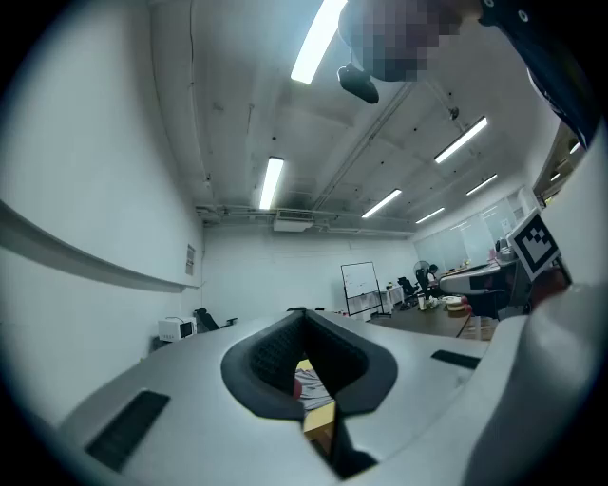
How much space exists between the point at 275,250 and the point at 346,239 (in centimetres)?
259.2

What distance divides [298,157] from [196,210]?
261.0cm

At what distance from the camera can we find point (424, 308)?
1.28 metres

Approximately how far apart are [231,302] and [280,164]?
3292 millimetres

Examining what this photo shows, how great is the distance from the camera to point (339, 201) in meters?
4.39

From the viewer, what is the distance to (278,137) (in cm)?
216.3

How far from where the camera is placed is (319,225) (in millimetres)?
4299

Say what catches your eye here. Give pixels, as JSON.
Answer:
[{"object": "shorts", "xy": [312, 384]}]

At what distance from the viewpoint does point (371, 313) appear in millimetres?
4201

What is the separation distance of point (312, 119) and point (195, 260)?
12.136 ft

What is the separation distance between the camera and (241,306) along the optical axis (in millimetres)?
3265

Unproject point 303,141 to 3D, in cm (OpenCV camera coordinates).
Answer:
(0.8, -176.2, 233.7)

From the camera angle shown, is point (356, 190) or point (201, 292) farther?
point (356, 190)

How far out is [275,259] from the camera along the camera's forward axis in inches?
158.15

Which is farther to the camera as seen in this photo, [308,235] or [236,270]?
[308,235]

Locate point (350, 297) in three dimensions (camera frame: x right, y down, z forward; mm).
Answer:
(1346, 1694, 3859)

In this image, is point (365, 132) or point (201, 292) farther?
point (201, 292)

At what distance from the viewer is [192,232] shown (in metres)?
2.73
